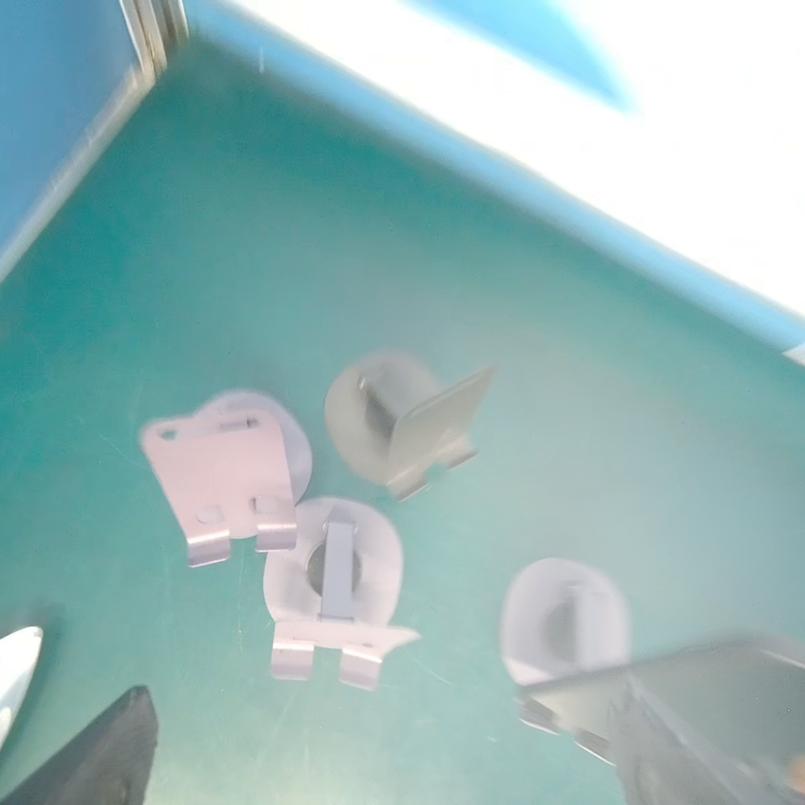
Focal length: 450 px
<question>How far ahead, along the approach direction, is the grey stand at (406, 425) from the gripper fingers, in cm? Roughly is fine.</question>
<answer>13 cm</answer>
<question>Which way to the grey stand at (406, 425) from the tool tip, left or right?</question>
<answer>right</answer>
